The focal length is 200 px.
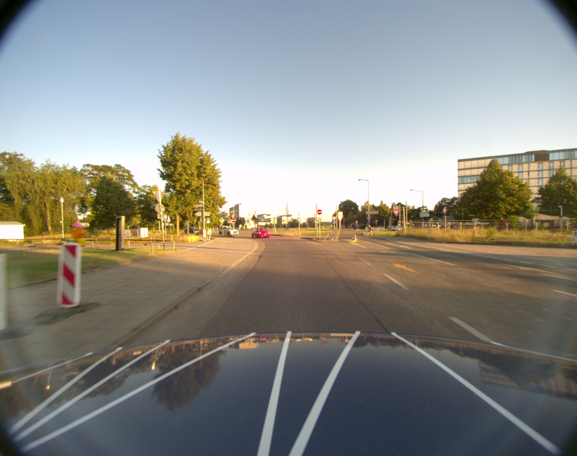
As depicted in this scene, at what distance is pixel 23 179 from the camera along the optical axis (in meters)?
27.4

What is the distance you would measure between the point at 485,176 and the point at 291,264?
55.0 meters

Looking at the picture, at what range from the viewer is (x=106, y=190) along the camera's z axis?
32.2 meters

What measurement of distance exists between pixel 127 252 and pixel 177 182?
12739 mm

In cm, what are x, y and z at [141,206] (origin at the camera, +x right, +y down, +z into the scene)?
(-3000, -481, 4091)

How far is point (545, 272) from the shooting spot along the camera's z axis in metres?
6.74

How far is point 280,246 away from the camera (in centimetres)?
1601

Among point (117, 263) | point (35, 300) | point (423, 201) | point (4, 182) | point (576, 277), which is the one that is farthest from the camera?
point (423, 201)

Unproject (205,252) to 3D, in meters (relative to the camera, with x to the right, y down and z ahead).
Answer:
(-5.25, 1.40, 12.71)

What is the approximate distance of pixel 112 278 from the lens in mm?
6307

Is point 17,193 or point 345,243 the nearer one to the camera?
point 345,243

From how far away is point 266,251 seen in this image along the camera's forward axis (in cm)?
1356

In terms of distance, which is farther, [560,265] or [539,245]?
[539,245]

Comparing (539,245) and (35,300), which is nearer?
(35,300)

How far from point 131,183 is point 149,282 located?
167ft

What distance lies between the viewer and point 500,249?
14015 millimetres

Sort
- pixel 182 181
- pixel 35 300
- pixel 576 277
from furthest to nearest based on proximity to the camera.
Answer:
pixel 182 181, pixel 576 277, pixel 35 300

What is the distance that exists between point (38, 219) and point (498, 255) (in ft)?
163

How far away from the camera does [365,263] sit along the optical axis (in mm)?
8635

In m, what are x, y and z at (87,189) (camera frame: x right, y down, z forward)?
(-31.30, -6.30, 31.36)

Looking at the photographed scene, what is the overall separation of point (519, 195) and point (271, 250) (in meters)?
49.7

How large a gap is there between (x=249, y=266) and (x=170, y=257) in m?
5.14

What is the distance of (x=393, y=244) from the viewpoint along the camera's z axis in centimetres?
1741
